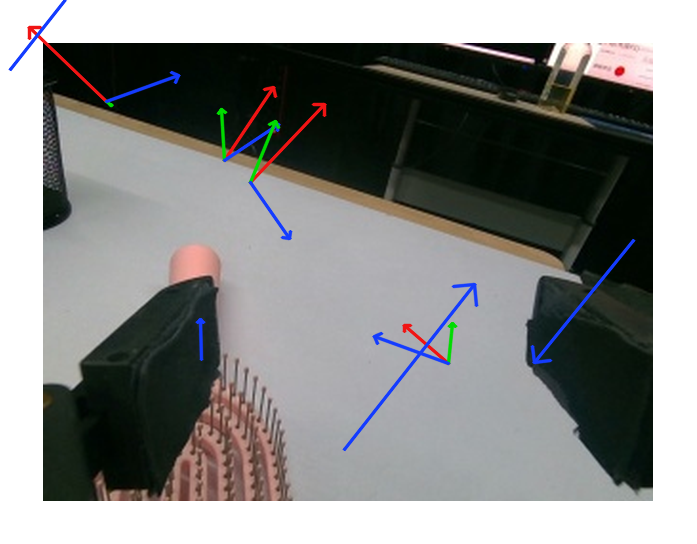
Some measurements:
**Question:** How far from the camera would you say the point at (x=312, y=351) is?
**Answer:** 238 millimetres.

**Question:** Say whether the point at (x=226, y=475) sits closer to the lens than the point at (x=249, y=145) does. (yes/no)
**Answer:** Yes.

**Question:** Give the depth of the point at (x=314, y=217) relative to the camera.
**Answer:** 396 millimetres.

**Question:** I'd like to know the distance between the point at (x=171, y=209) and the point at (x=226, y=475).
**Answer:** 251 millimetres.

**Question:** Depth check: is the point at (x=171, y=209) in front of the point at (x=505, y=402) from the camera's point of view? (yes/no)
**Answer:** No.

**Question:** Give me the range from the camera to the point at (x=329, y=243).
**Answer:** 355 millimetres.

